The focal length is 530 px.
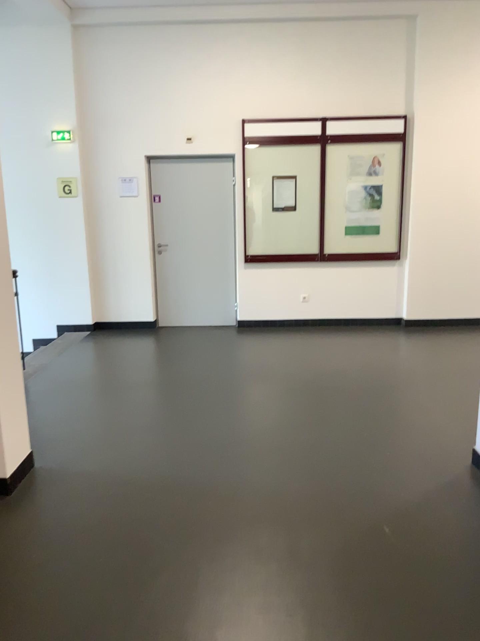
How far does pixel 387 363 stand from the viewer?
489 cm

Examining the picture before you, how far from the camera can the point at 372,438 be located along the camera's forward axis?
3.36 metres

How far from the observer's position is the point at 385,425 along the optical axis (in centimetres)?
355

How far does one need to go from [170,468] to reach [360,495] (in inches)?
41.2

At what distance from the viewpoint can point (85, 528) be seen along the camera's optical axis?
245 cm

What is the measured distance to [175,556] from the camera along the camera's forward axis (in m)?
2.25

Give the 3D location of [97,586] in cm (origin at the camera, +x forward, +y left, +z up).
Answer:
(208, 56, -104)

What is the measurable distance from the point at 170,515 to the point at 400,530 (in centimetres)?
106

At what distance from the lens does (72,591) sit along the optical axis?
6.75 feet

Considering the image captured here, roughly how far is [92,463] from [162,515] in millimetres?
713

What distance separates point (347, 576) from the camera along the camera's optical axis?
83.2 inches

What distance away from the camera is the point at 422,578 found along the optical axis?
2.10 meters

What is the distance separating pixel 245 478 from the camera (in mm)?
2877

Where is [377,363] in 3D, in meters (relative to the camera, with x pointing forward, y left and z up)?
(4.89, -1.25, -0.41)

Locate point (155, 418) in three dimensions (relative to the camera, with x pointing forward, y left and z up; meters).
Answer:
(3.71, 0.60, -0.69)

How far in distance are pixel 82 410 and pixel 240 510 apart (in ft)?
5.65
